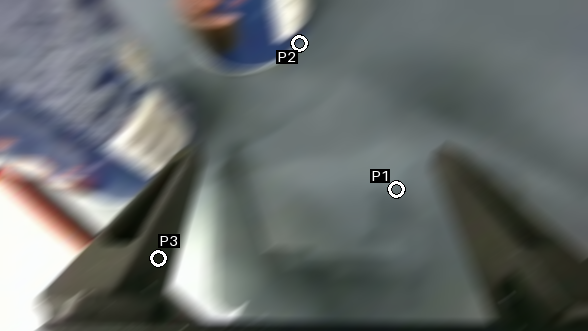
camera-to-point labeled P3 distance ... 3 inches
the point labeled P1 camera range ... 5 inches
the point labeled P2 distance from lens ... 7 inches
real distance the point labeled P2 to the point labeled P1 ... 4 inches
